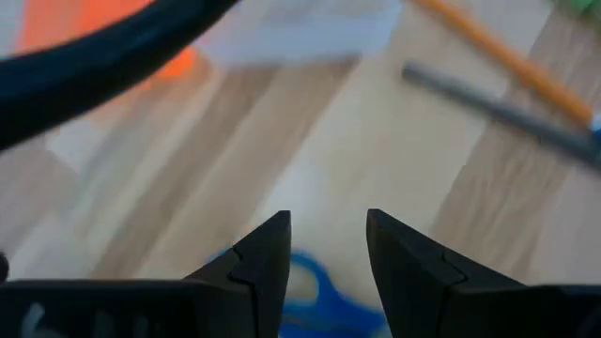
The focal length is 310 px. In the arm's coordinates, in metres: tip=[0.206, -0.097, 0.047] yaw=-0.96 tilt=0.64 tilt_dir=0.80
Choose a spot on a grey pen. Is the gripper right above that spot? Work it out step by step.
Grey pen: at (578, 145)
Spot straight below the gripper: (336, 237)
Gap right in the picture ≈ 0.128 m
Gap up in the picture ≈ 0.043 m
Picture right, in the arm's axes = (cos(yaw), sin(yaw)) = (cos(-0.96), sin(-0.96)) = (0.574, -0.819)
Picture up, in the arm's axes = (-sin(yaw), cos(yaw)) = (0.819, 0.574)
Move = gap right × picture right + gap up × picture up = 0.128 × (0.574, -0.819) + 0.043 × (0.819, 0.574) = (0.109, -0.080) m
Goal = tip + move = (0.206, -0.097) + (0.109, -0.080) = (0.315, -0.177) m
Length of the move = √(0.109² + (-0.080)²) = 0.135 m
Lined up (within 0.02 m)? 0.135 ≥ 0.02, so no
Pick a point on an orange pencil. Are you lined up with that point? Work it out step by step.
Orange pencil: at (535, 78)
Spot straight below the gripper: (336, 237)
Gap right in the picture ≈ 0.116 m
Gap up in the picture ≈ 0.086 m
Picture right, in the arm's axes = (cos(yaw), sin(yaw)) = (cos(-0.96), sin(-0.96)) = (0.574, -0.819)
Picture up, in the arm's axes = (-sin(yaw), cos(yaw)) = (0.819, 0.574)
Move = gap right × picture right + gap up × picture up = 0.116 × (0.574, -0.819) + 0.086 × (0.819, 0.574) = (0.137, -0.046) m
Goal = tip + move = (0.206, -0.097) + (0.137, -0.046) = (0.343, -0.143) m
Length of the move = √(0.137² + (-0.046)²) = 0.145 m
Lined up (within 0.02 m)? 0.145 ≥ 0.02, so no
